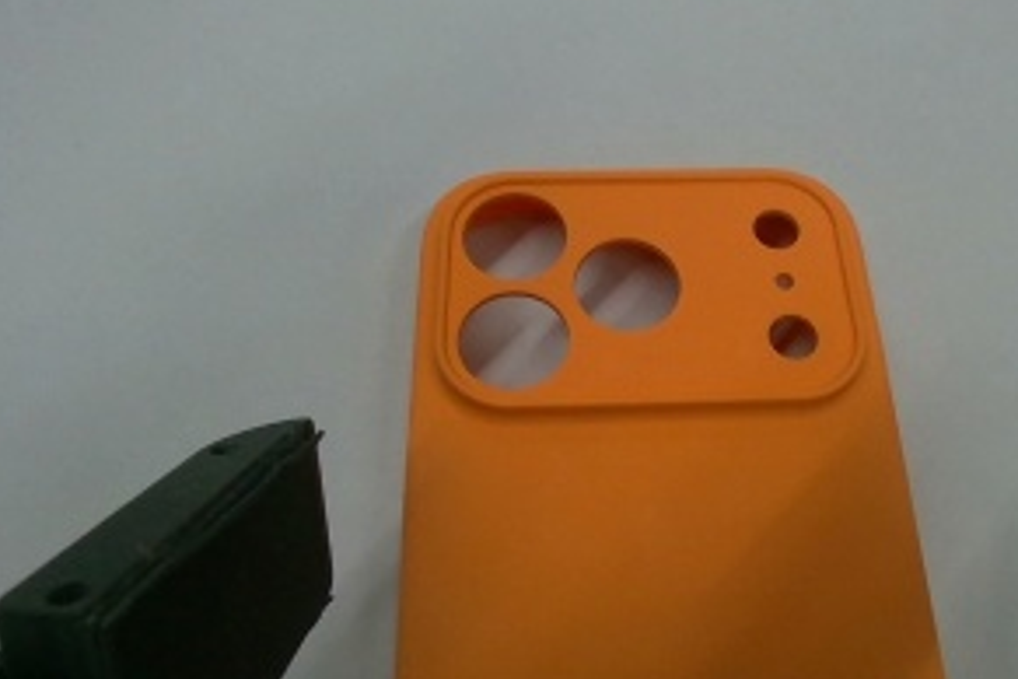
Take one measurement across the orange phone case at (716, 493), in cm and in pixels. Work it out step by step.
Actual size ≈ 7.4 cm
Edges: (407, 493), (907, 493)
Size in the image = 907 - 407 = 500 px
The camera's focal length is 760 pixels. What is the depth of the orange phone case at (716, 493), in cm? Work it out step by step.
Distance = focal length × actual size / size in the image = 760 × 7.4 / 500 = 11.2 cm
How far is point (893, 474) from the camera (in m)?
0.11
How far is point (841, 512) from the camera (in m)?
0.11
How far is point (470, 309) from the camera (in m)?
0.12
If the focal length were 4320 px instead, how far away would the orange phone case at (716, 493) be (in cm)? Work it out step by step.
Distance = focal length × actual size / size in the image = 4320 × 7.4 / 500 = 63.9 cm
